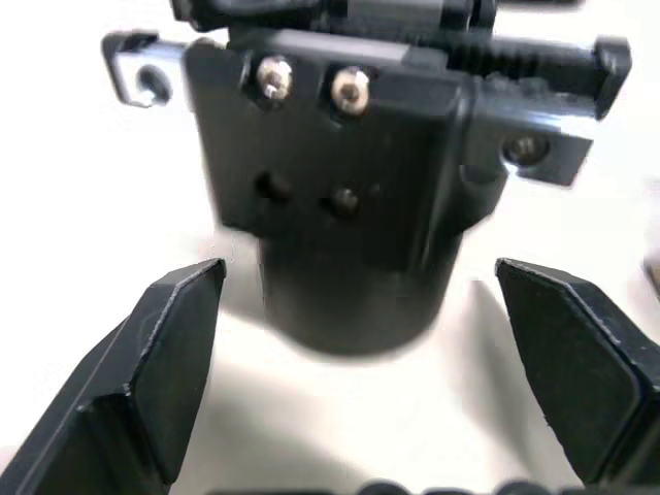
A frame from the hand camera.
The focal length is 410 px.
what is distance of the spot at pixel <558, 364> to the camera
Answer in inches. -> 2.9 inches.
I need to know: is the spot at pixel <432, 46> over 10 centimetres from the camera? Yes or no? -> No.
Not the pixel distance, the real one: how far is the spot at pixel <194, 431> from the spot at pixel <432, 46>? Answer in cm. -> 8.5 centimetres.
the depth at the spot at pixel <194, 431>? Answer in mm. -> 84 millimetres.
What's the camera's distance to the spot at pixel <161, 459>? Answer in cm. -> 6.4 centimetres.
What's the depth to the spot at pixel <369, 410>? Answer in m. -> 0.087 metres.
